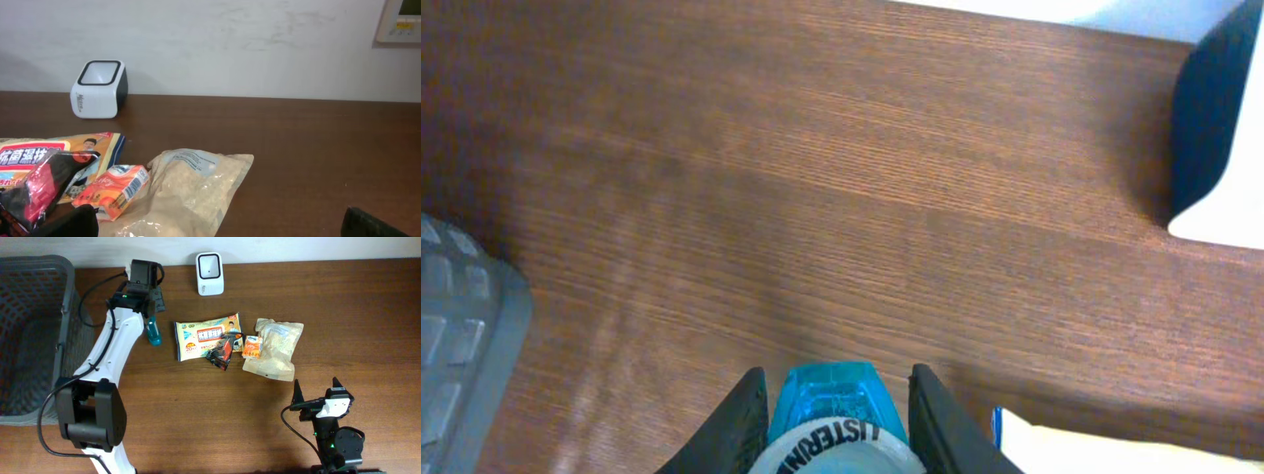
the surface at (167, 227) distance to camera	24.7 cm.
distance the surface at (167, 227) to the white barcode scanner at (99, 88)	34.8 cm.
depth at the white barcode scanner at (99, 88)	50.1 cm.
